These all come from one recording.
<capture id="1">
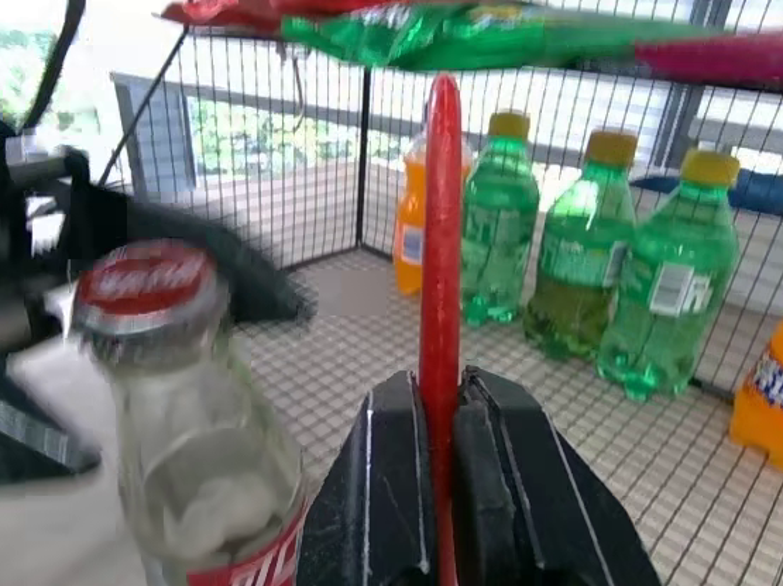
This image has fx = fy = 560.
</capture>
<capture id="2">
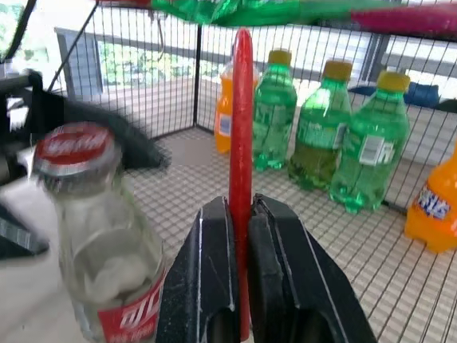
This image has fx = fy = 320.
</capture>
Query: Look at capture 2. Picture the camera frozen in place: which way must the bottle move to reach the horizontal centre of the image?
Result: left
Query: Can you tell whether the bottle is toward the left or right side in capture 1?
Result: right
